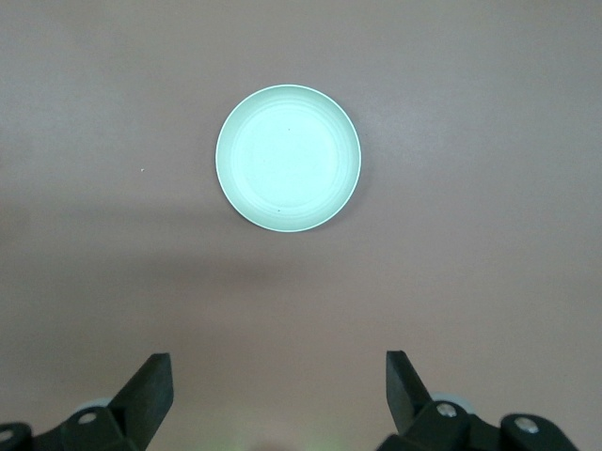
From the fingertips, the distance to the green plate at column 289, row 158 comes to 18 inches.
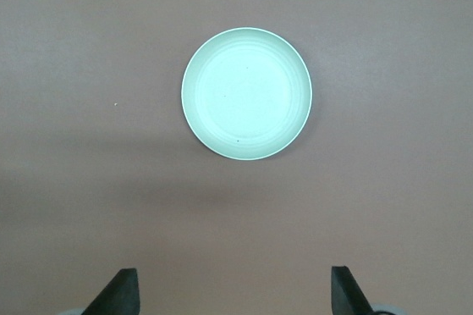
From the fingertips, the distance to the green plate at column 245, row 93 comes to 18 inches.
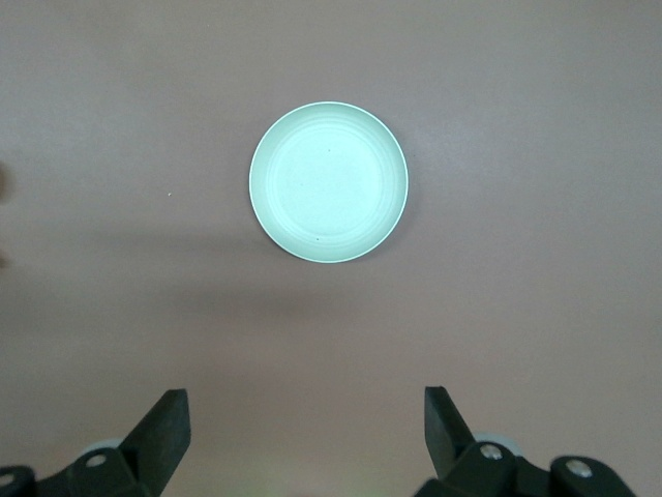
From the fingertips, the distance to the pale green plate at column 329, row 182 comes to 18 inches.
